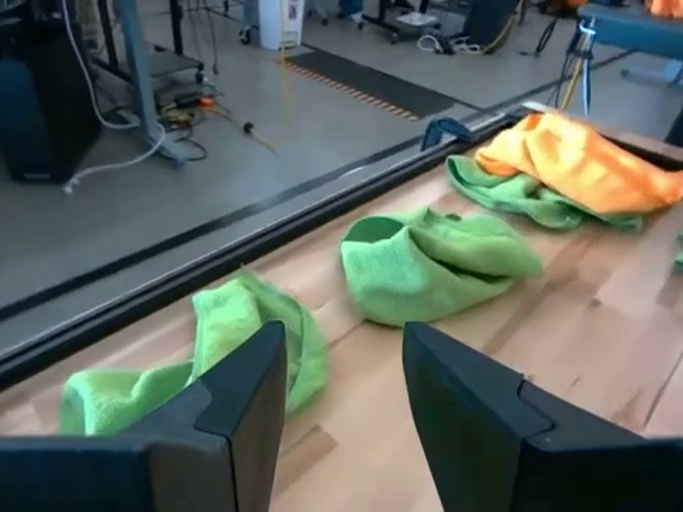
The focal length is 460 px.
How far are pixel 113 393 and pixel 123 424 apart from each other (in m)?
0.026

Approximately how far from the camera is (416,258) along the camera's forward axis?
0.418 meters

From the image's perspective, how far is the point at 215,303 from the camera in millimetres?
400

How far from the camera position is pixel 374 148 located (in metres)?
2.711

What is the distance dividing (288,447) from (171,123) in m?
2.752

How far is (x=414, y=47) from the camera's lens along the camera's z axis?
4447 millimetres

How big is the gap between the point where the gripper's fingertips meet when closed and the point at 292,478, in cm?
25.2

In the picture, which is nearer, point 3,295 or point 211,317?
point 211,317

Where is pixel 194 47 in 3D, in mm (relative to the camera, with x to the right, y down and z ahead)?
(-1138, -1606, 3470)

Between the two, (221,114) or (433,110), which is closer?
(221,114)

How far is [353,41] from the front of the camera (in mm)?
4435

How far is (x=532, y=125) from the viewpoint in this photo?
0.717 meters

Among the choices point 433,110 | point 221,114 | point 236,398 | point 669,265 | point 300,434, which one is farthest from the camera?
point 433,110

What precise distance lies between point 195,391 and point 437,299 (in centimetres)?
38.0

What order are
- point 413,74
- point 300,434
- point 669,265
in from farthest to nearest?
point 413,74
point 669,265
point 300,434

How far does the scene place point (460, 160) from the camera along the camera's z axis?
0.655 m

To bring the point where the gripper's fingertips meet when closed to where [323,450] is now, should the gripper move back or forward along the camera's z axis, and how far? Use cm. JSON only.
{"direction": "forward", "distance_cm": 22.9}

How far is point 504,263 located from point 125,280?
152.7 cm

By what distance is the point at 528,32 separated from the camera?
16.532 feet

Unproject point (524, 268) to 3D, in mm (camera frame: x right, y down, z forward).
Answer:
(181, 12, 476)

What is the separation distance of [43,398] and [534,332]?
1.424ft

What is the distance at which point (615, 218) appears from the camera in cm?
60.3

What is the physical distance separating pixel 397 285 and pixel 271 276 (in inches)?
5.33

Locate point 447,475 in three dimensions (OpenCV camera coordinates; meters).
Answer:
(0.019, 0.039, 0.083)

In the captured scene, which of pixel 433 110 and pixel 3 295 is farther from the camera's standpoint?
pixel 433 110

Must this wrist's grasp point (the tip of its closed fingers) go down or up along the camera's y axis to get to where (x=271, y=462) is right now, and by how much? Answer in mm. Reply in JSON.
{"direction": "down", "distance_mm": 19}

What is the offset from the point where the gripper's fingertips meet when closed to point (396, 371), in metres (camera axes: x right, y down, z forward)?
(0.045, 0.079, 0.290)
